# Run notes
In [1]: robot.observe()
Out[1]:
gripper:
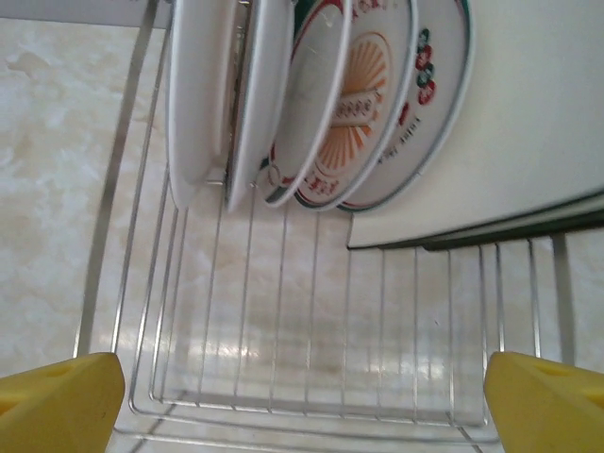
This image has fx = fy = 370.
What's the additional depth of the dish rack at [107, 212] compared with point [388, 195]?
Approx. 11.2 cm

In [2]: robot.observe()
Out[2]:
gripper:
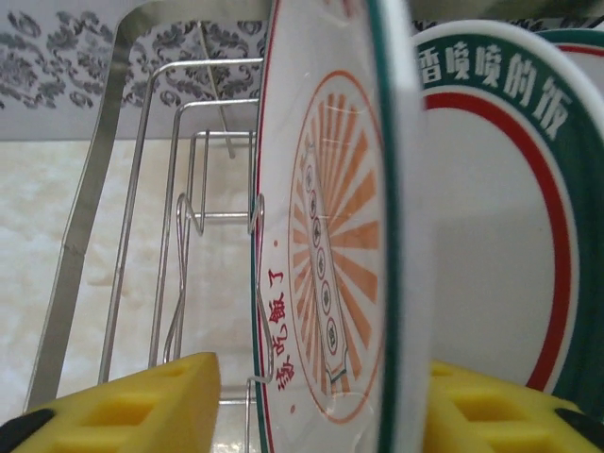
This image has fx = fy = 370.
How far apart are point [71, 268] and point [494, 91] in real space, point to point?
Approx. 15.8 cm

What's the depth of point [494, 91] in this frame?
Approx. 11.1 cm

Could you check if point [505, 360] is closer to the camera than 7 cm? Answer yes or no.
No

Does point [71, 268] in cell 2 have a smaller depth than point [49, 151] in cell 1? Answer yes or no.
Yes

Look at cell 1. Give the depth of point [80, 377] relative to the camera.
Approx. 7.7 cm

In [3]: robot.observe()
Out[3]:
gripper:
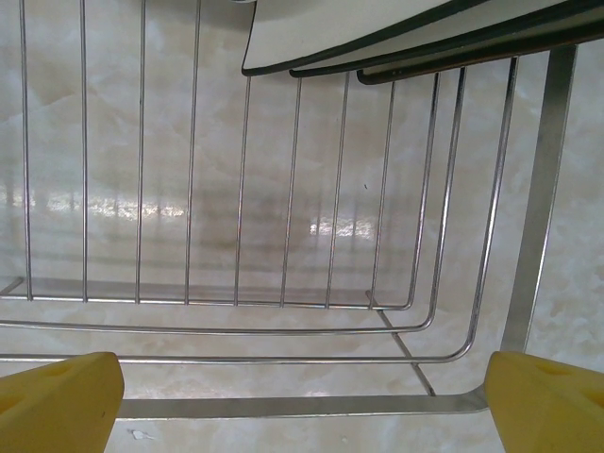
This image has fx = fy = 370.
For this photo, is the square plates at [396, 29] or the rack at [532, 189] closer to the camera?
The square plates

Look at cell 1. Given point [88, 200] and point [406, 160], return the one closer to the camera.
Point [406, 160]

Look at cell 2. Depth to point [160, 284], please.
Approx. 24.2 cm

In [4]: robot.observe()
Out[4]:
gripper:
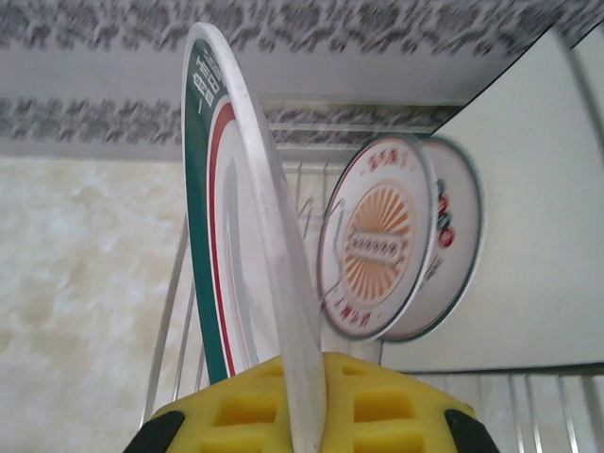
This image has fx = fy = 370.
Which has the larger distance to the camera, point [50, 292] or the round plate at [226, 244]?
Point [50, 292]

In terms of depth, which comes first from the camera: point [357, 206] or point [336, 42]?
Point [336, 42]

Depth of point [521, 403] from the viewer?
Approx. 35.1 cm

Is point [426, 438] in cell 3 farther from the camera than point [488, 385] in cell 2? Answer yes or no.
Yes

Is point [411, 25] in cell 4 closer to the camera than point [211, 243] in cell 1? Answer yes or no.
Yes

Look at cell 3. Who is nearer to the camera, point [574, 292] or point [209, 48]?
Point [209, 48]

